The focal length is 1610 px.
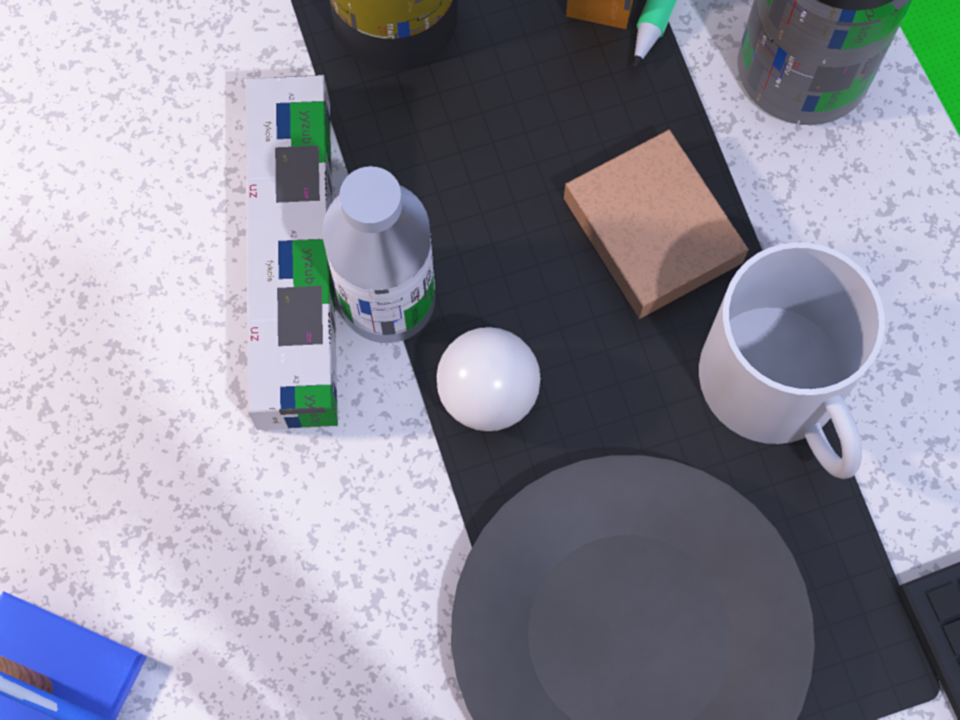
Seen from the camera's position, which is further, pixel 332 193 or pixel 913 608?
pixel 332 193

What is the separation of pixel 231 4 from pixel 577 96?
8.66 inches

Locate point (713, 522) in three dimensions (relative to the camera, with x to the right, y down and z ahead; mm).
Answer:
(127, 88, 877)

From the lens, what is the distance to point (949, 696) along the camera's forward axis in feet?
2.804

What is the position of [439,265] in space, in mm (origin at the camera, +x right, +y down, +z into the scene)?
(-23, -55, 936)

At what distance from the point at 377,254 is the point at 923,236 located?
0.337 m

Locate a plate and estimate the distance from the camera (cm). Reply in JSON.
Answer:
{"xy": [631, 602], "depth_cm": 87.2}

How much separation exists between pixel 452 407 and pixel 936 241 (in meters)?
0.305

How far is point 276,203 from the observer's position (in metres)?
0.907

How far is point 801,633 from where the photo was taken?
85.4cm

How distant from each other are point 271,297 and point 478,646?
221mm

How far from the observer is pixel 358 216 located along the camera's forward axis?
2.576ft

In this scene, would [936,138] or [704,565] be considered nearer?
[704,565]

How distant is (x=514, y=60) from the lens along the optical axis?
976 mm

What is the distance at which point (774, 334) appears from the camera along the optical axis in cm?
91.8

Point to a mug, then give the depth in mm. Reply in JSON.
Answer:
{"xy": [794, 343], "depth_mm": 917}

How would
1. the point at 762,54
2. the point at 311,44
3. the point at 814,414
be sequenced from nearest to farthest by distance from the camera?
the point at 814,414
the point at 762,54
the point at 311,44

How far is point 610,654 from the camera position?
864 millimetres

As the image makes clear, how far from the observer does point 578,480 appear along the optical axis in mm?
880
